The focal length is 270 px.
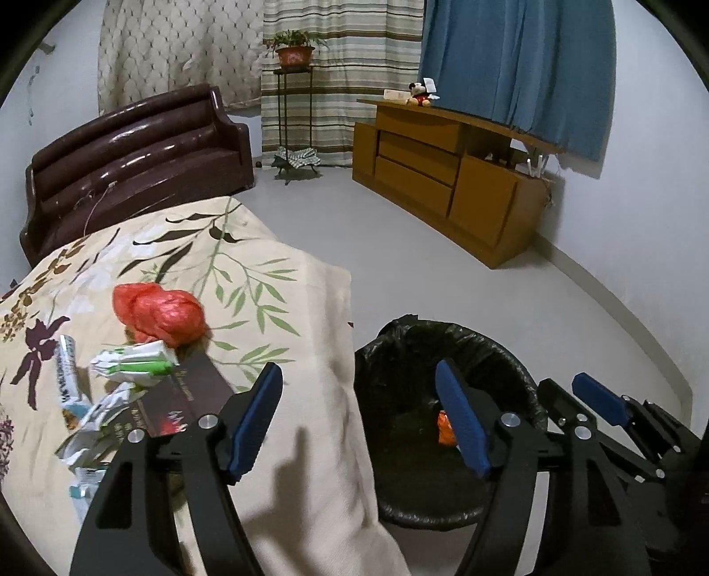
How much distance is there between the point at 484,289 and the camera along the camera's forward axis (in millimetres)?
1131

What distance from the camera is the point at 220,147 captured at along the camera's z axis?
1.71m

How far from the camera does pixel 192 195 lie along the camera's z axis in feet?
4.89

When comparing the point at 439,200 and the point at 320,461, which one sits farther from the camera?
the point at 439,200

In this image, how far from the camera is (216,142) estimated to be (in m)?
1.72

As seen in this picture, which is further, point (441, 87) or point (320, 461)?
point (441, 87)

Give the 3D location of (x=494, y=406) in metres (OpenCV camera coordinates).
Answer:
(0.047, 0.037, 0.080)

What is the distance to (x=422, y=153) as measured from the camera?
131.5cm

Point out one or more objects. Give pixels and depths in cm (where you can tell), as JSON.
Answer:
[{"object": "cloth-covered table", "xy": [310, 443], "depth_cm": 12.8}, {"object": "bin", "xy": [510, 350]}, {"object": "red crumpled plastic bag", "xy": [160, 315], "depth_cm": 14.1}, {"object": "potted plant", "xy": [295, 53]}, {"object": "wooden cabinet", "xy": [443, 177], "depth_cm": 127.2}, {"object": "dark brown sofa", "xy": [133, 155]}]

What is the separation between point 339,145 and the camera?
6.764 ft

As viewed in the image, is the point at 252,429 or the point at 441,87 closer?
the point at 252,429

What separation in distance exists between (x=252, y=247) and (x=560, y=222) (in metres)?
1.67

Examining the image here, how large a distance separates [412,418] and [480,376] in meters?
0.11

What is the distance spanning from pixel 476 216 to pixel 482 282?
1.083 feet

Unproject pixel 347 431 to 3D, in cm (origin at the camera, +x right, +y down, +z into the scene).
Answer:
(-0.6, 7.5, 14.1)

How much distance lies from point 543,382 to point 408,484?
183 millimetres

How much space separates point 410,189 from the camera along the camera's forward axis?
1.51 metres

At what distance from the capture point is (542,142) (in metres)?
0.90
